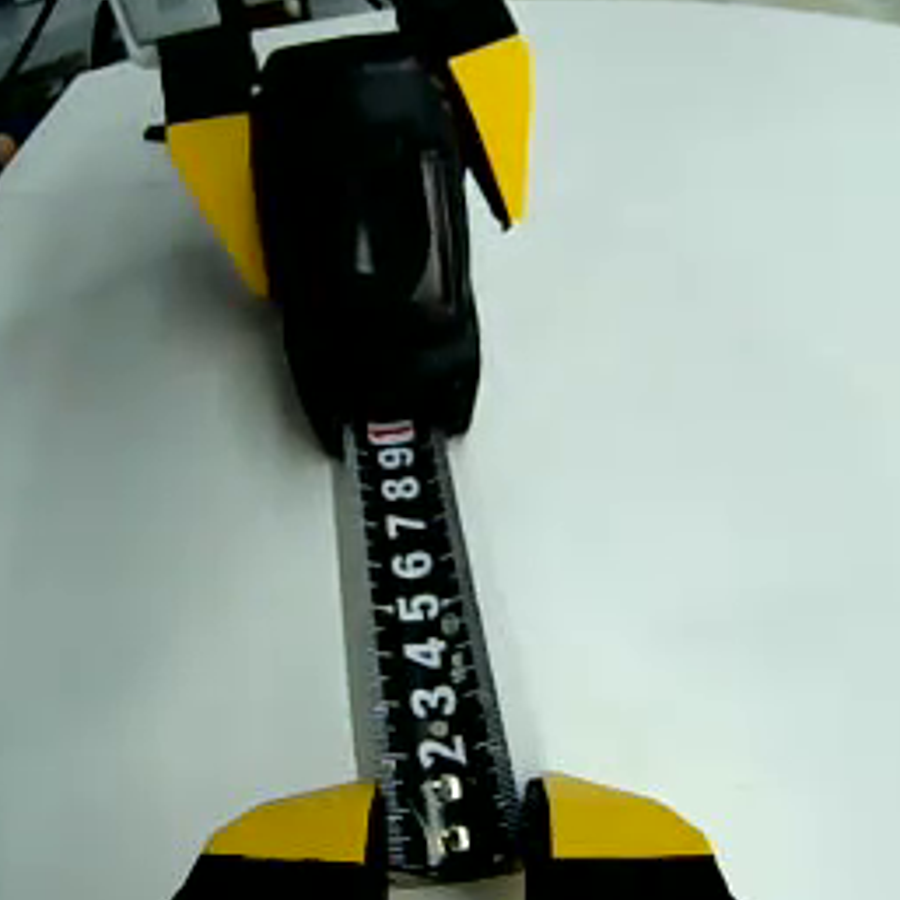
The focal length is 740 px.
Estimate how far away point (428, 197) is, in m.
0.15
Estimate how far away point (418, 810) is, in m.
0.11
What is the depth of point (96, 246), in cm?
26.2
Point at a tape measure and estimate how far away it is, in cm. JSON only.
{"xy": [432, 716], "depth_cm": 12.7}
